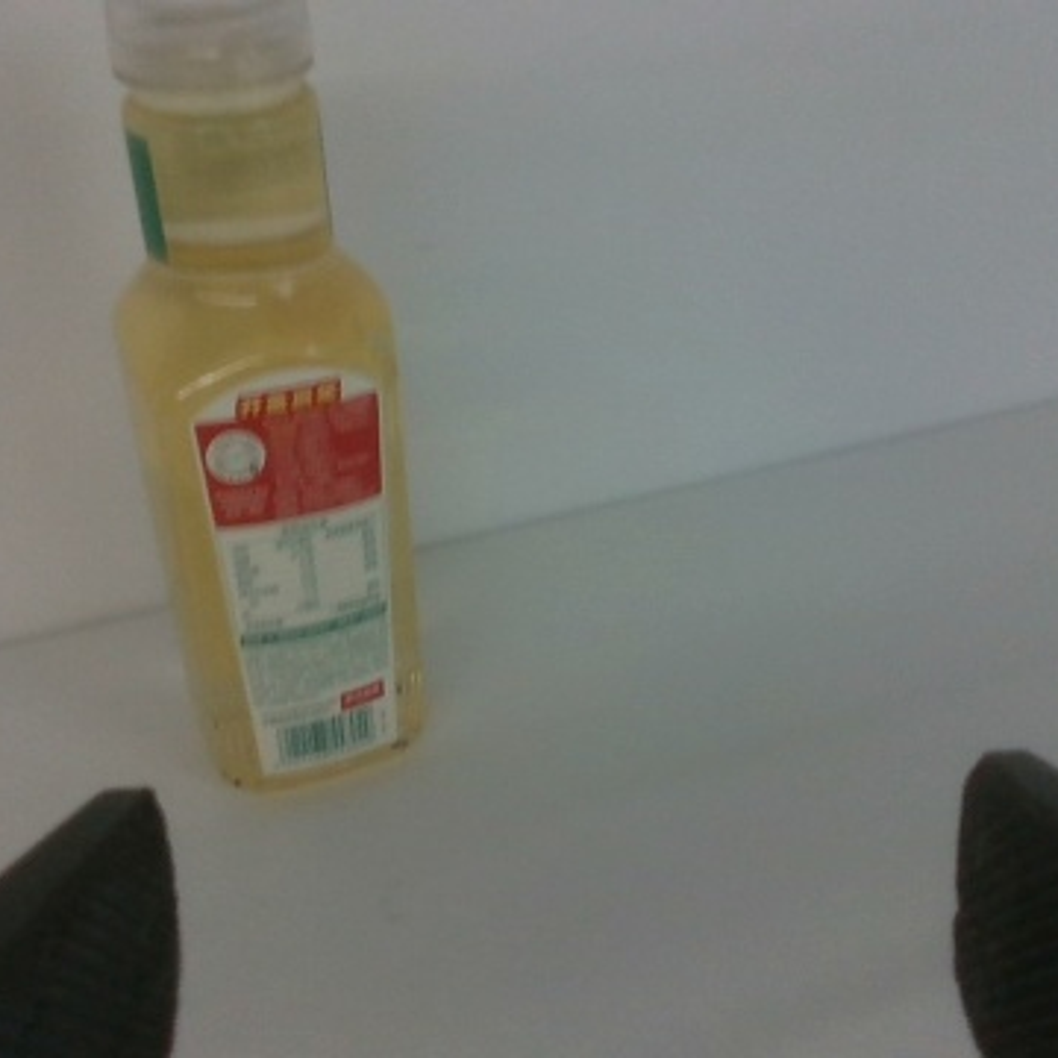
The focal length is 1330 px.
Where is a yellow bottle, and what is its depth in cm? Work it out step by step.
Position in the image: (254, 310)
Endpoints: (134, 404), (391, 358)
Size in the image = √((391 - 134)² + (404 - 358)²) = 261 px
Physical size ≈ 5.8 cm
Depth = focal length · physical size / size in the image = 1330 · 5.8 / 261 = 29.6 cm
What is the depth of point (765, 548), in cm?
45.1
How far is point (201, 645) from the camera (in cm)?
33.3
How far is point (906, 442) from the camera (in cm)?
50.9
